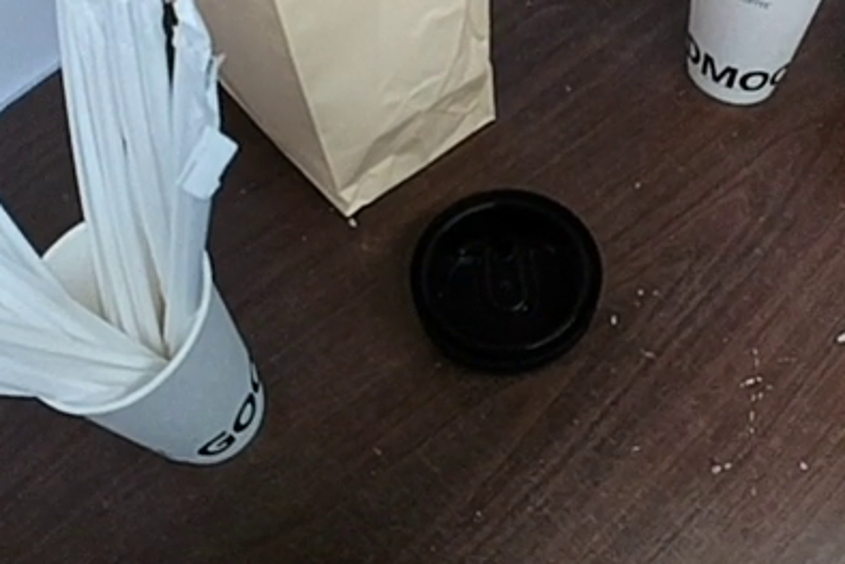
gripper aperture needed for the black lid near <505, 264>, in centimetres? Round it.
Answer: 9 cm wide.
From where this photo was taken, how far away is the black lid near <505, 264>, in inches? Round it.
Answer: 14 in or so.
